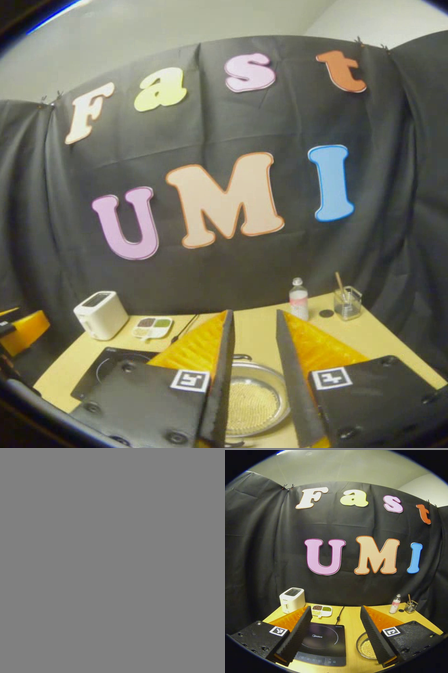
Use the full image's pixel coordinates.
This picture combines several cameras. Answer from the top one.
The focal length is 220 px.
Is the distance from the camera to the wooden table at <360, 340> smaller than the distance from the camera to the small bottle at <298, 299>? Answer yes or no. Yes
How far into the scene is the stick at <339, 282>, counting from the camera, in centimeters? 64.1 cm
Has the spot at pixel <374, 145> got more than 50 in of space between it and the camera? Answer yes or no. No
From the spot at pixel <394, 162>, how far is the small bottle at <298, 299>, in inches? 27.3 in
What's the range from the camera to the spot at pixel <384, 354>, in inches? 13.8 in
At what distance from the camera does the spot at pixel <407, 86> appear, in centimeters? 50.2 cm
